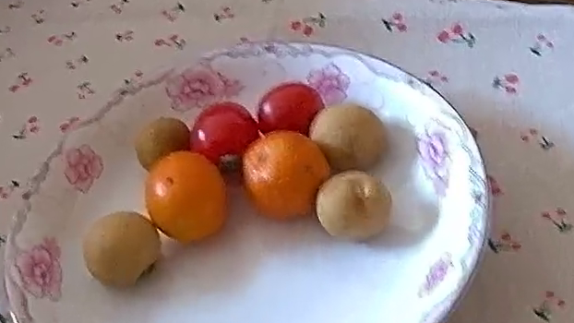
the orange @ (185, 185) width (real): 3.3 centimetres
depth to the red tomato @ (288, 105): 28.5 centimetres
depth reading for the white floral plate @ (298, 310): 25.3 centimetres
